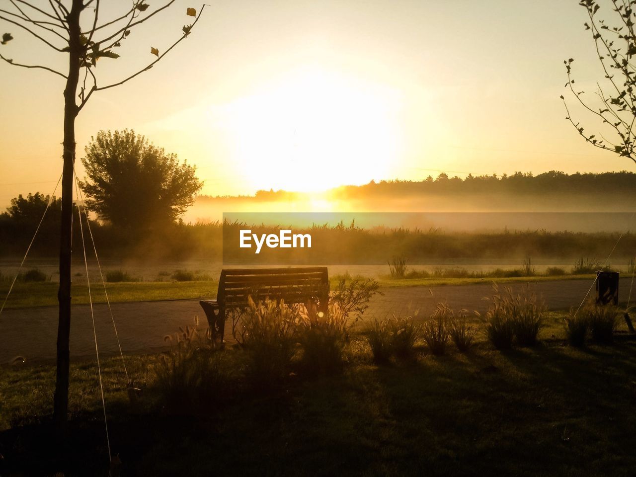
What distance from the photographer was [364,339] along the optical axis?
30.3ft

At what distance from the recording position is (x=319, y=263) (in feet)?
120

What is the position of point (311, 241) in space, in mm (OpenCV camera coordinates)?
(-460, 202, 41312)

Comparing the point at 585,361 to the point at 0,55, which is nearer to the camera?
the point at 0,55

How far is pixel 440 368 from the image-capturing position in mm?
7262

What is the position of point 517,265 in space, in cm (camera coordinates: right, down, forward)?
(1203, 160, 3366)

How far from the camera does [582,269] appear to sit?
90.6 ft

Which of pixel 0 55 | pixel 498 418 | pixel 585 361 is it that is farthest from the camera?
pixel 585 361

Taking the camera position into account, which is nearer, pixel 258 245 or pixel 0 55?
pixel 0 55

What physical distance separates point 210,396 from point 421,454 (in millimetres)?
2284

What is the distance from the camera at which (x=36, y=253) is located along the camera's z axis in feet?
133

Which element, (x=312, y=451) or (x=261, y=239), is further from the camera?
(x=261, y=239)

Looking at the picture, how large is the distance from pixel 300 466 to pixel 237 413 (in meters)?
1.34

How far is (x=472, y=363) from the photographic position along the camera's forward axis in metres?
7.57

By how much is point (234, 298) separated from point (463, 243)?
40.3 metres

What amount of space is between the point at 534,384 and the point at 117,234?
42.0 meters

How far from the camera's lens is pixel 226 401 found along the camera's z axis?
5.82 meters

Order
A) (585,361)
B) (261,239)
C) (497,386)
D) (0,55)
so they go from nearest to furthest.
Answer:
(0,55), (497,386), (585,361), (261,239)

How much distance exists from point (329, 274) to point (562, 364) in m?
18.4

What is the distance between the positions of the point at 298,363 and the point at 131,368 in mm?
2171

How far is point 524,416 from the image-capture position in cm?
557

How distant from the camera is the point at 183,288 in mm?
17719

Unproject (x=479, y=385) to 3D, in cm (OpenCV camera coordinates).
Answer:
(188, 172, 650)
